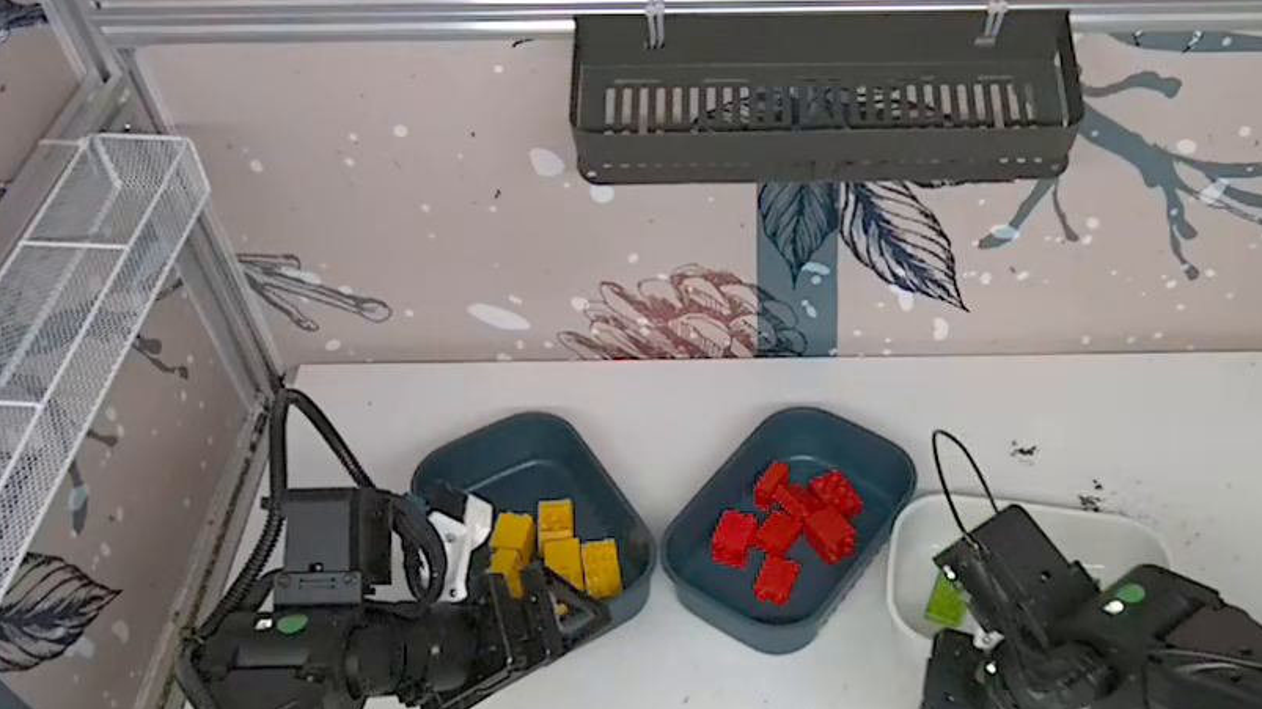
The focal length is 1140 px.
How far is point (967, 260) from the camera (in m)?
1.21
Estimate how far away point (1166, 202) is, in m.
1.15
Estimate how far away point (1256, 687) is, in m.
0.55
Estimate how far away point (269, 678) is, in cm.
56.9
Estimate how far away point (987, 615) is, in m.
0.70
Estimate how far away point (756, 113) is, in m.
1.09
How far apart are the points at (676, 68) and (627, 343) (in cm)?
37.0
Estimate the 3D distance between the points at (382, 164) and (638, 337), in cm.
32.0
